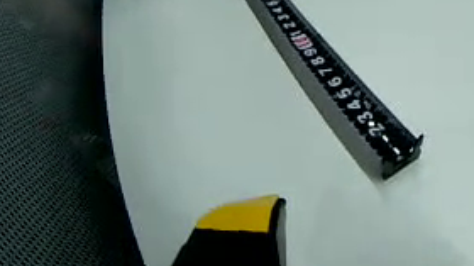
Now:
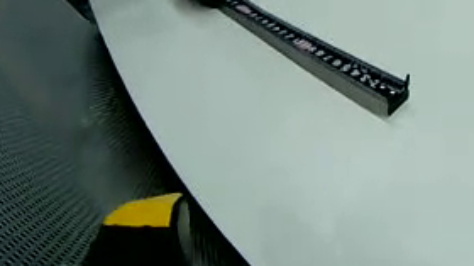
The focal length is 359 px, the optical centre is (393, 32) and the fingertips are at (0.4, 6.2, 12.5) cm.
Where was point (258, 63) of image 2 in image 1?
[245, 54]
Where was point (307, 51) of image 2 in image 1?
[302, 54]
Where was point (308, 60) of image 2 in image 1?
[302, 67]
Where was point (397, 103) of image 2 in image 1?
[399, 164]
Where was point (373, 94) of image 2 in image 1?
[369, 144]
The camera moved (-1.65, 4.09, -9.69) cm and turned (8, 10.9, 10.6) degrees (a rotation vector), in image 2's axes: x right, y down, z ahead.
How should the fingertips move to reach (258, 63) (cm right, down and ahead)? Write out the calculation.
In image 1: (245, 54)
Lens distortion: small
Without the rotation = (245, 54) rotated by (-8, -10.9, -10.6) degrees = (165, 148)
Parallax in x = 165 - 258 = -93 px
Pixels from centre = 165 - 393 = -228 px
Depth = (focal length * move right - pixels from centre * move ahead) / parallax = (359 * (-1.65) - (-228) * (-9.69)) / (-93) = (-592.35 - 2209.32) / (-93) = -2801.67 / (-93) = 30.1 cm
Right of the camera ~ -12.0 cm
Down from the camera ~ 2.7 cm
From the fingertips = (right, down, depth) - fingertips = (-12.0, 2.7, 30.1) - (0.4, 6.2, 12.5) = (-12.4, -3.5, 17.6) cm
Would the fingertips close on that exact spot? no
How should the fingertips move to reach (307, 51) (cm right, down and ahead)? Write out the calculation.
In image 1: (302, 54)
Lens distortion: small
Without the rotation = (302, 54) rotated by (-8, -10.9, -10.6) degrees = (233, 133)
Parallax in y = 133 - 51 = 82 px
Pixels from centre = 133 - 32 = 101 px
Depth = (focal length * move down - pixels from centre * move ahead) / parallax = (359 * 4.09 - 101 * (-9.69)) / 82 = (1468.31 - (-978.69)) / 82 = 2447 / 82 = 29.8 cm
Right of the camera ~ -7.4 cm
Down from the camera ~ 1.6 cm
From the fingertips = (right, down, depth) - fingertips = (-7.4, 1.6, 29.8) - (0.4, 6.2, 12.5) = (-7.8, -4.6, 17.3) cm
Would the fingertips close on that exact spot? no
